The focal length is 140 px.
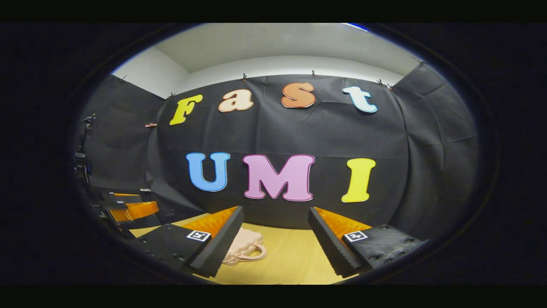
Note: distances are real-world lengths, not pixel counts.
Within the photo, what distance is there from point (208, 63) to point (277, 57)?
1.18 m

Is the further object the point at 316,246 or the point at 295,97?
the point at 295,97

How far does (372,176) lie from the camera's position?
2.031ft

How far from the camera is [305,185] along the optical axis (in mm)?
668

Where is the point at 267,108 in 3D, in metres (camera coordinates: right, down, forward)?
(-0.043, -0.324, 0.750)

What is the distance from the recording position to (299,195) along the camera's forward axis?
669 mm

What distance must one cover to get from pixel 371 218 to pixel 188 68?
317.1 cm

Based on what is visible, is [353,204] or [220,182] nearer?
[353,204]

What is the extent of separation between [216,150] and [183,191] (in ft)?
1.49

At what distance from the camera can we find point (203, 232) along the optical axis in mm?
72

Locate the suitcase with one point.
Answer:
(242, 247)

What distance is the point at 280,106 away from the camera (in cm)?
74.8

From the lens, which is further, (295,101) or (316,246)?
(295,101)

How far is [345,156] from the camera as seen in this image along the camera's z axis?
2.151 ft

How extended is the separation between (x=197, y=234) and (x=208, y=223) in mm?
28

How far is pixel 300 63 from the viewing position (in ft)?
4.25

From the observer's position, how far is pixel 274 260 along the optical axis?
1.543ft

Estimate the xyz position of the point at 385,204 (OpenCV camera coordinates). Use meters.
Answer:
(0.694, 0.331, 0.585)
